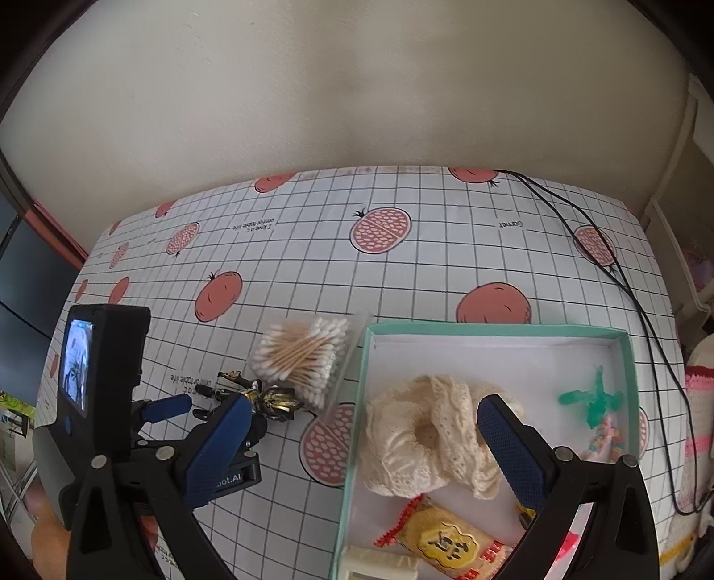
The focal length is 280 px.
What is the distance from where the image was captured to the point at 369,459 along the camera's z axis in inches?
6.19

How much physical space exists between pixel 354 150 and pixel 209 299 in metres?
0.288

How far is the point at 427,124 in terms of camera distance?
299mm

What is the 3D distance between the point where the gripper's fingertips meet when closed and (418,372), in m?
0.088

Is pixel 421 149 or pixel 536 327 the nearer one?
pixel 536 327

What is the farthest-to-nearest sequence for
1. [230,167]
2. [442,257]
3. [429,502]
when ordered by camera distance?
[230,167], [442,257], [429,502]

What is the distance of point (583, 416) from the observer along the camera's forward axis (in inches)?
6.32

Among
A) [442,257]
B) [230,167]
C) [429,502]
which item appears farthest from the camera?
[230,167]

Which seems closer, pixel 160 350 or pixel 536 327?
pixel 536 327

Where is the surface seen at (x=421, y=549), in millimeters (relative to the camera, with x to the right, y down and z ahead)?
(40, 152, 128)

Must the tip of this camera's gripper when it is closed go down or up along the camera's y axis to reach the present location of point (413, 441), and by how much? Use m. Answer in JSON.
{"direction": "down", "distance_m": 0.040}

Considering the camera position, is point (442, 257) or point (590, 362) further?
point (442, 257)

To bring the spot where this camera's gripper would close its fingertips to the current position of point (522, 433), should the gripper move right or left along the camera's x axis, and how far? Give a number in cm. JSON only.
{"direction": "right", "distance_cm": 5.2}

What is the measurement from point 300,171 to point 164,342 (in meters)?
0.325

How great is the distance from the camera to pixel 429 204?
294 mm

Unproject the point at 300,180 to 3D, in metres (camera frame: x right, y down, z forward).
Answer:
(-0.089, -0.203, 0.362)

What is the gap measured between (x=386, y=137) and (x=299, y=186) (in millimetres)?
144

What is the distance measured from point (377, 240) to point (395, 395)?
16.4cm

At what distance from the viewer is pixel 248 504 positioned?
0.591ft

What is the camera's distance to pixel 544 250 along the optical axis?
241 mm

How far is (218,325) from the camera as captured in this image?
10.70 inches

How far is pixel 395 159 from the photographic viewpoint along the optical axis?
0.358 metres

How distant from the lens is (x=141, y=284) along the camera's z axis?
342mm

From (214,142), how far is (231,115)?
0.207 feet

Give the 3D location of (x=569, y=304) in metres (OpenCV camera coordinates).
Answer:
(0.202, -0.012, 0.209)

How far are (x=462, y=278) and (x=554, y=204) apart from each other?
0.191 metres

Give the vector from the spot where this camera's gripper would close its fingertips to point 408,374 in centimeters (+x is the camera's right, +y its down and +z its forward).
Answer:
(3.5, 0.7, 7.7)
